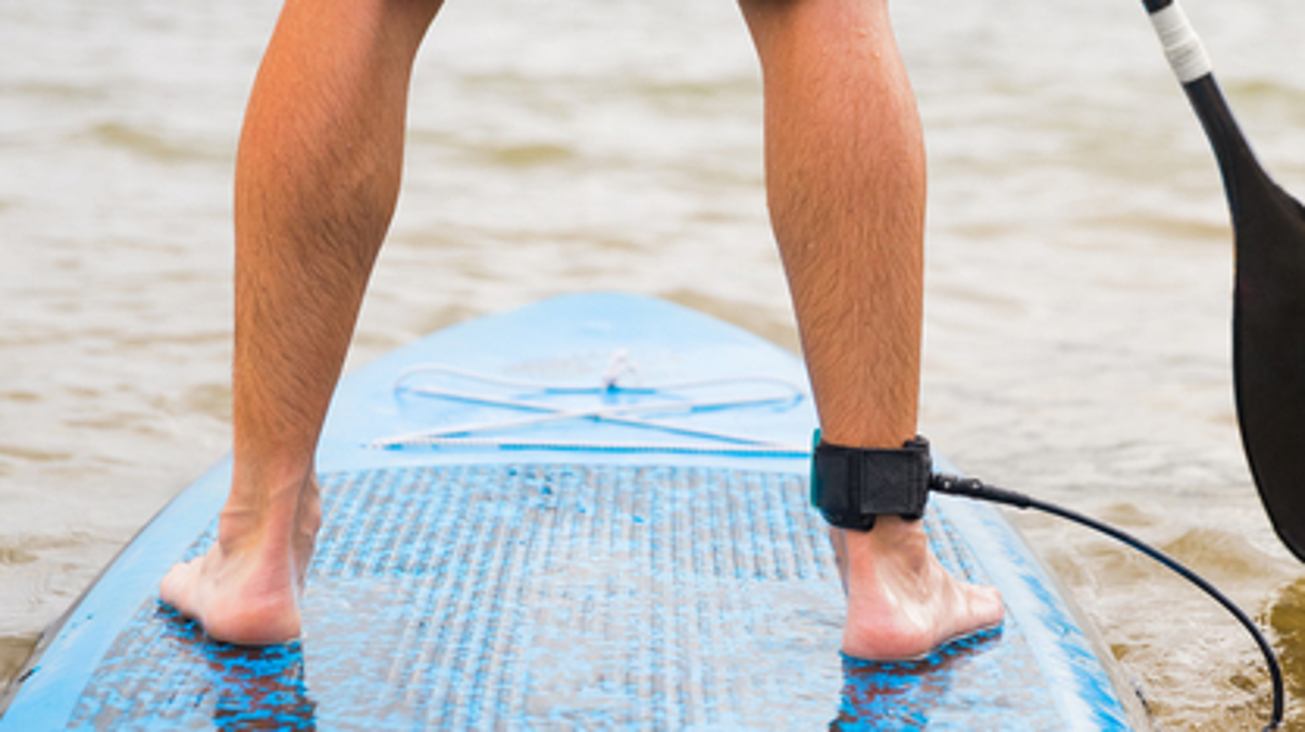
the ankle leash cuff located at 868,483 range from camera = 5.2 ft.
distance camera to the point at 270,107 = 5.0 ft.
the point at 558,652 z distance from camera = 5.2 ft.
the ankle leash cuff located at 868,483 / the point at 264,420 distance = 1.4 ft.
point-to-point distance the point at 270,107–the point at 927,677 = 2.0 ft.
the point at 927,677 depth from viewpoint = 5.2 ft.
the point at 264,420 depth estimate = 5.1 ft.
